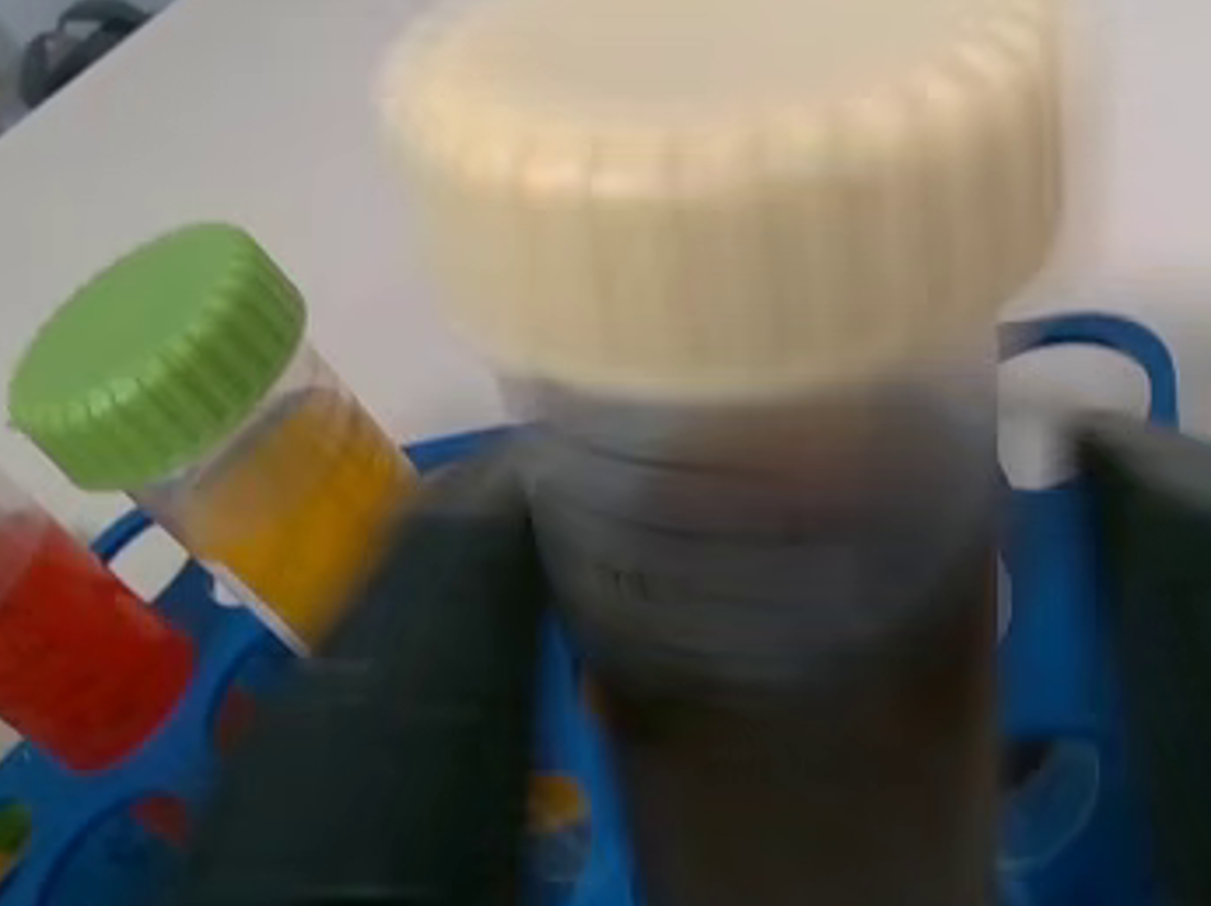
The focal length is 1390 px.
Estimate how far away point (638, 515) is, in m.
0.07
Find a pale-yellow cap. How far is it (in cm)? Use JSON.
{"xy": [715, 166], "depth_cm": 6.1}
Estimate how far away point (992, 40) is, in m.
0.07
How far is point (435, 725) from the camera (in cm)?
6.7
